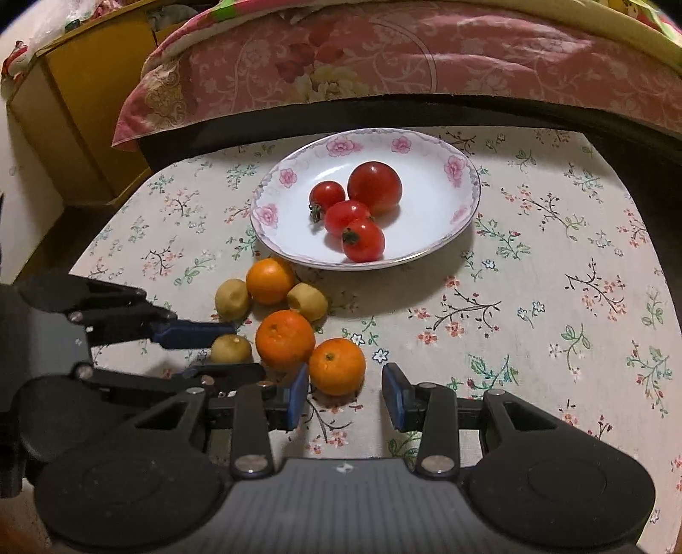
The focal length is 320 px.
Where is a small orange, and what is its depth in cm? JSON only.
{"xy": [336, 366], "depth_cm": 16.5}
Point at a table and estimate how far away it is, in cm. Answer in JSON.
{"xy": [554, 298], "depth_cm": 18.5}
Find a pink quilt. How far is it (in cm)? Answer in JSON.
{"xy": [383, 56], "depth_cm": 25.3}
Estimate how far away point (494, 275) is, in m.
0.206
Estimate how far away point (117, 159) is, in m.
0.643
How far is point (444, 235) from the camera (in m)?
0.208
